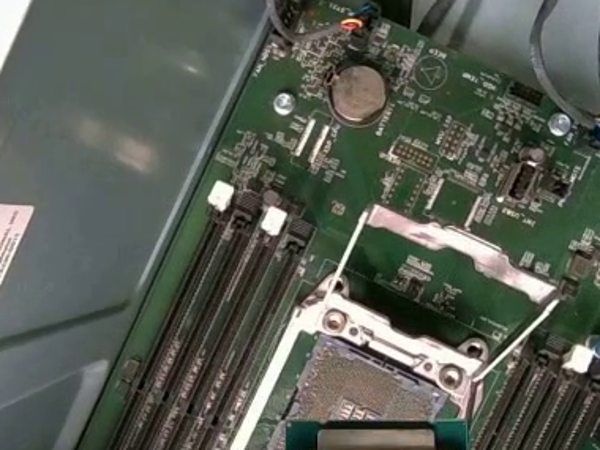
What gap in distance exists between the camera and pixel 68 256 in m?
0.165

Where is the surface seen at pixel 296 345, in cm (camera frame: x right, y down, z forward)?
(-0.1, 4.4, 23.0)

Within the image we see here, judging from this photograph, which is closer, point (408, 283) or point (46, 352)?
point (46, 352)

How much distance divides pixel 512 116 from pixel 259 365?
13.1cm

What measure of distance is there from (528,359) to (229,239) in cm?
11.7

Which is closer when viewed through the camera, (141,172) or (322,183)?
(141,172)

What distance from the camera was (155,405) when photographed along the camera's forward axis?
0.234m

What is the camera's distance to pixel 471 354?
0.226m

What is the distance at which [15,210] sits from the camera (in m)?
0.130

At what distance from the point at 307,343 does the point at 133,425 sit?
0.073 metres

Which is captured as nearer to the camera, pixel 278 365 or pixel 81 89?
pixel 81 89

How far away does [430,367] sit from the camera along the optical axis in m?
0.222

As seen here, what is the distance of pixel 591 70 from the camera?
236mm

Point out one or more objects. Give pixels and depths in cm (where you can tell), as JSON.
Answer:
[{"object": "thin locking levers", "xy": [520, 337]}, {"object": "cpu cover", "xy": [458, 242], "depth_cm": 22.5}, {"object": "motherboard", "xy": [458, 157], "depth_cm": 22.7}]

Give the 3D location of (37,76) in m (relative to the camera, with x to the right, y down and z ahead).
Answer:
(-0.047, -0.026, 0.114)

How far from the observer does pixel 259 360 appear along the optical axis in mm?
232

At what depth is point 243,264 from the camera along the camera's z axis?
0.764 feet

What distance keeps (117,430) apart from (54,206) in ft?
0.399
